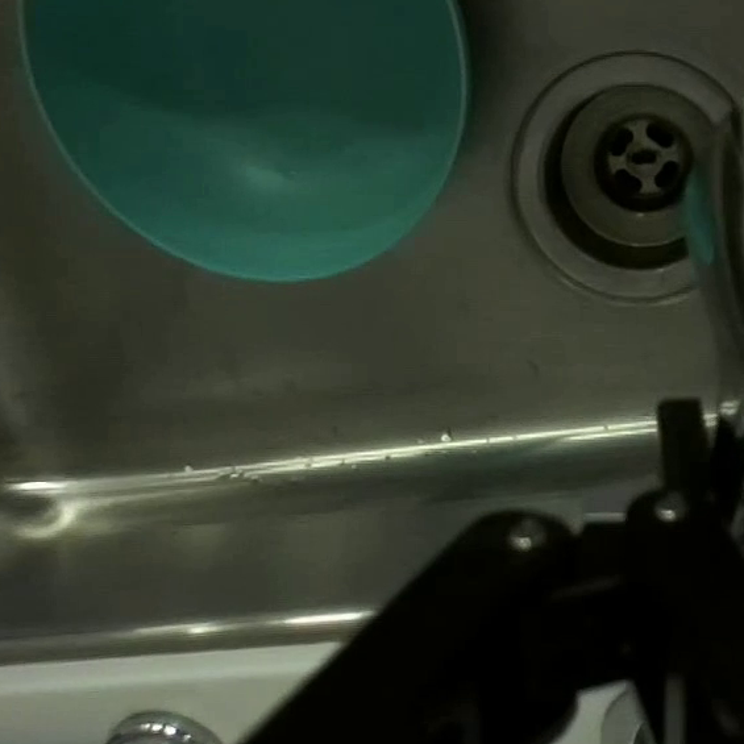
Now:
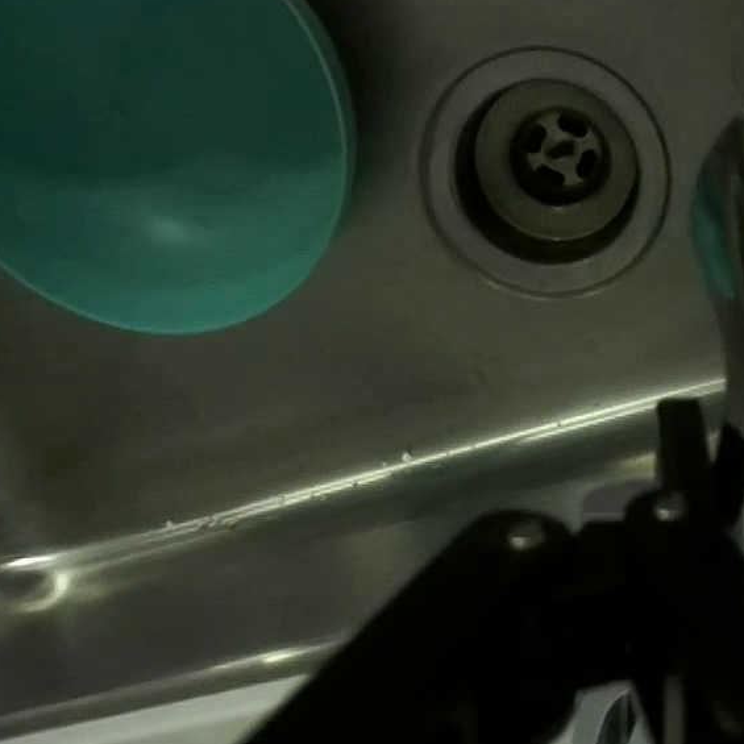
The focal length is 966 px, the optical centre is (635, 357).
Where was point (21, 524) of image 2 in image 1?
[36, 447]
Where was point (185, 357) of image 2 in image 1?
[236, 304]
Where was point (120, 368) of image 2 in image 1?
[167, 304]
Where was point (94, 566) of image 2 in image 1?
[103, 501]
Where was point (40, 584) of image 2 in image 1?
[46, 510]
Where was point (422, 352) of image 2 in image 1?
[477, 335]
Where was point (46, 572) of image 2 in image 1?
[54, 499]
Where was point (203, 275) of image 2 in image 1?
[284, 226]
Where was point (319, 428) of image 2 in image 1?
[358, 395]
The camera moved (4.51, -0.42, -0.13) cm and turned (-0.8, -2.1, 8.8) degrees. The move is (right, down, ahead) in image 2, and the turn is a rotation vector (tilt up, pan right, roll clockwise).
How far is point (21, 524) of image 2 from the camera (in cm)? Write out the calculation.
In image 1: (36, 447)
Lens distortion: small
Corrected for the turn = (36, 447) rotated by (0.8, 2.1, -8.8) degrees = (104, 517)
Shift in x = 104 − 21 = 83 px
Pixels from centre = 104 − 635 = -531 px
Depth = (focal length × move right − pixels from centre × move ahead) ÷ shift = (966 × 4.51 − (-531) × (-0.13)) ÷ 83 = (4356.66 − 69.03) ÷ 83 = 4287.63 ÷ 83 = 51.7 cm
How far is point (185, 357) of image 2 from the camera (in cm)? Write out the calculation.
In image 1: (236, 304)
Lens distortion: small
Corrected for the turn = (236, 304) rotated by (0.8, 2.1, -8.8) degrees = (272, 350)
Shift in x = 272 − 185 = 87 px
Pixels from centre = 272 − 635 = -363 px
Depth = (focal length × move right − pixels from centre × move ahead) ÷ shift = (966 × 4.51 − (-363) × (-0.13)) ÷ 87 = (4356.66 − 47.19) ÷ 87 = 4309.47 ÷ 87 = 49.5 cm
